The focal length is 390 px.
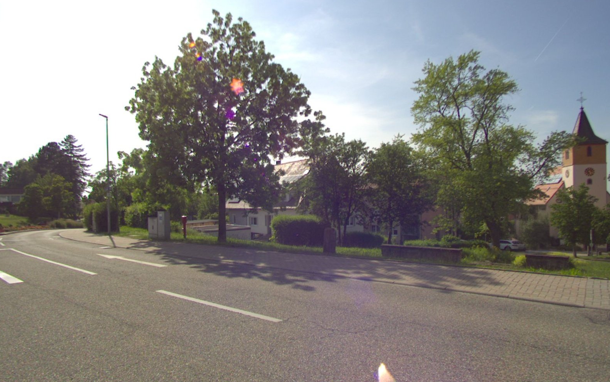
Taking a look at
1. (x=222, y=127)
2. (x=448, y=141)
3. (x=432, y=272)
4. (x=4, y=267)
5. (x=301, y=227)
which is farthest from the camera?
(x=448, y=141)

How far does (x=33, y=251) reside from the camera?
48.5 feet

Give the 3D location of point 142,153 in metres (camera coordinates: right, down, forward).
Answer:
(-8.88, -1.96, 20.59)

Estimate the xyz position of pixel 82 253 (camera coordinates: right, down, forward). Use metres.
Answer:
(-8.30, 2.26, 13.83)

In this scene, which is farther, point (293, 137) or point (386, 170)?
point (386, 170)

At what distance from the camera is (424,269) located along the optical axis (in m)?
9.00

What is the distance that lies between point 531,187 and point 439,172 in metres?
9.39

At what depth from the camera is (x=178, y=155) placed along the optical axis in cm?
1817

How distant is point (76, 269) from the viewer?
9.53m

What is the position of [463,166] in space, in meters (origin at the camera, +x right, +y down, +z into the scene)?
(13.73, -2.06, 34.78)

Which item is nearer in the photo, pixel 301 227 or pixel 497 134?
pixel 301 227

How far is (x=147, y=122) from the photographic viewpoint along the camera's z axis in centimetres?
1848

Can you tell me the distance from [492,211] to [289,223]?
49.3 ft

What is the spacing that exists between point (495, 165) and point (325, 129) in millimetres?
16881

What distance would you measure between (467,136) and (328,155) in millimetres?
12615

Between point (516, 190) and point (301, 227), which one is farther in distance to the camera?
point (516, 190)

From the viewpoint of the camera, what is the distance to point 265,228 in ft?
170

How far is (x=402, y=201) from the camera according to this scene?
27.0 m

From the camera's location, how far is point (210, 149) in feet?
55.6

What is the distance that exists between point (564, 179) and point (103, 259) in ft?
281

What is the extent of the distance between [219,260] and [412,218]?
70.5 ft

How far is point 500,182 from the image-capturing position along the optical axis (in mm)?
29093

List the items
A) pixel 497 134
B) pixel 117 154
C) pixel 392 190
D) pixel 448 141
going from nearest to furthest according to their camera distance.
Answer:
pixel 117 154 < pixel 392 190 < pixel 448 141 < pixel 497 134
